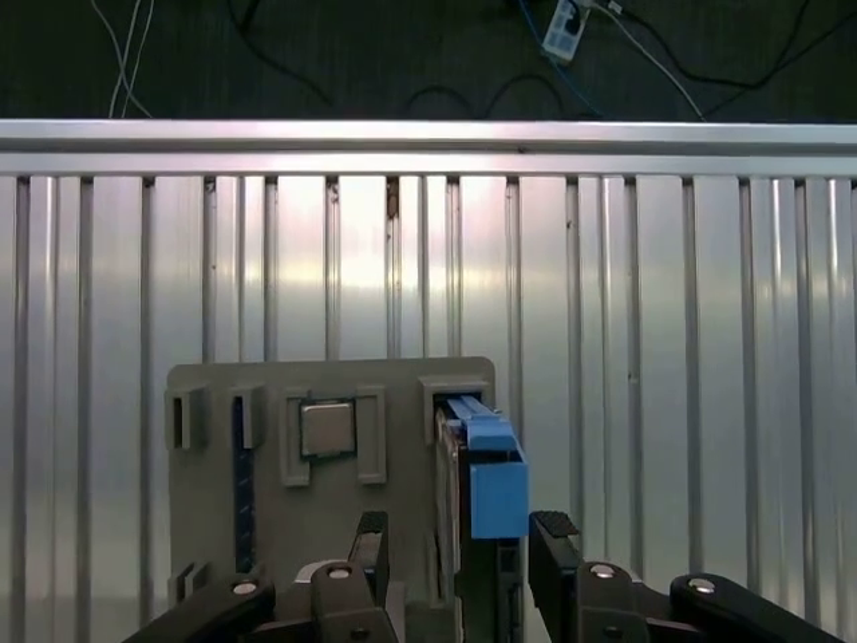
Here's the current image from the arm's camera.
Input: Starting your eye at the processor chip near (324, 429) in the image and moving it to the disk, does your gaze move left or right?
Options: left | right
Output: right
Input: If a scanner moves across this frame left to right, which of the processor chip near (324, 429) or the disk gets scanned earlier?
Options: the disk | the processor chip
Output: the processor chip
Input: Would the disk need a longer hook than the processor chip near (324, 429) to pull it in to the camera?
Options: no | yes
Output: no
